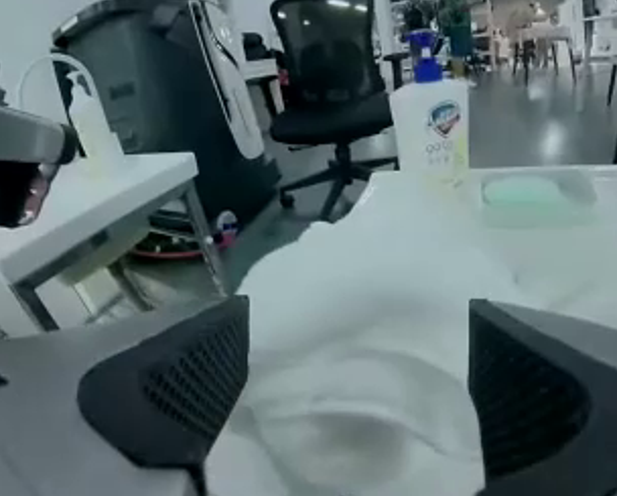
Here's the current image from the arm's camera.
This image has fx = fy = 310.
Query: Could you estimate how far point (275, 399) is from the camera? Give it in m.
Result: Around 0.202 metres.
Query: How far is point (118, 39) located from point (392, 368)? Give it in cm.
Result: Around 127.0 centimetres.
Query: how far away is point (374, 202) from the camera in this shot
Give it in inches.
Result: Around 14.4 inches.
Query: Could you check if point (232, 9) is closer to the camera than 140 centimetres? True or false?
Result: False.
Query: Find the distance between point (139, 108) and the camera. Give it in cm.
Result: Around 97.9 centimetres.
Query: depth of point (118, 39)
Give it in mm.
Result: Around 853 millimetres.
